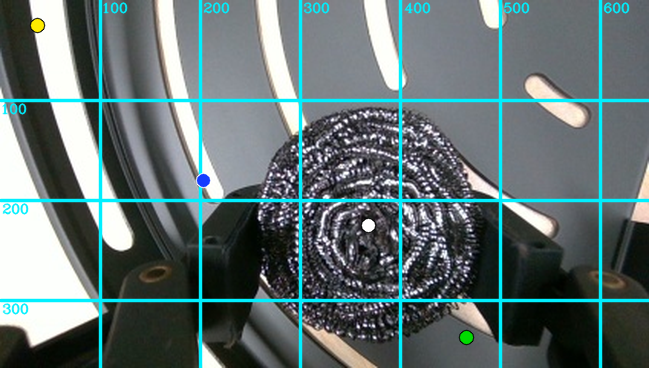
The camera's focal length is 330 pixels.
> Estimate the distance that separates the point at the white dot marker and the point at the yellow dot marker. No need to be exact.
roughly 156 mm
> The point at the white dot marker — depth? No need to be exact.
roughly 67 mm
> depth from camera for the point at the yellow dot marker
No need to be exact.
roughly 131 mm
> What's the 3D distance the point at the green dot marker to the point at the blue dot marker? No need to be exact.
roughly 115 mm
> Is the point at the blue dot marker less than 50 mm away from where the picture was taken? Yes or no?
no
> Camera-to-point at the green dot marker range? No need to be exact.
roughly 122 mm
